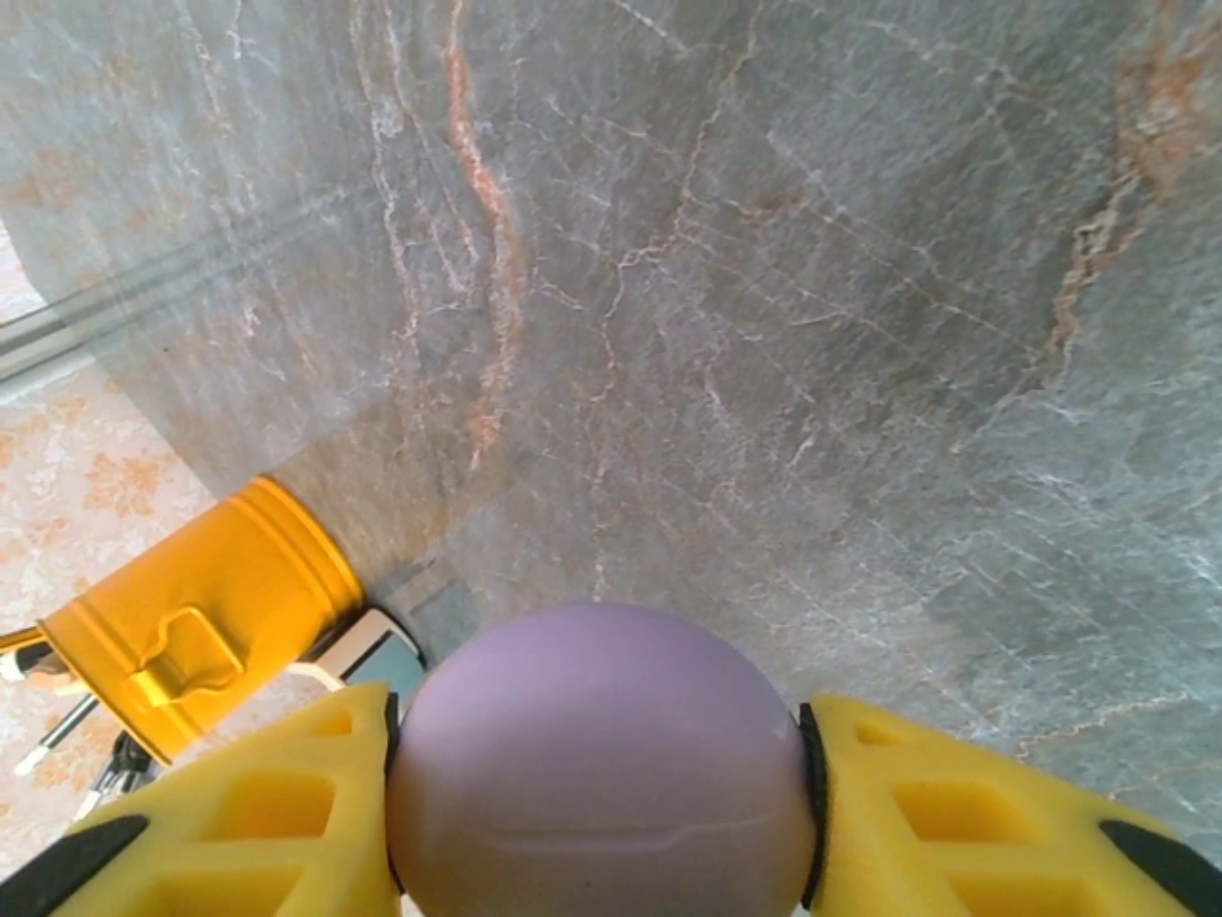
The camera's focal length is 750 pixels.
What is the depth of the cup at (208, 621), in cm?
35.4
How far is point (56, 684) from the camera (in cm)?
34.5
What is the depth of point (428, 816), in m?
0.076
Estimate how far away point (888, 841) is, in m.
0.062
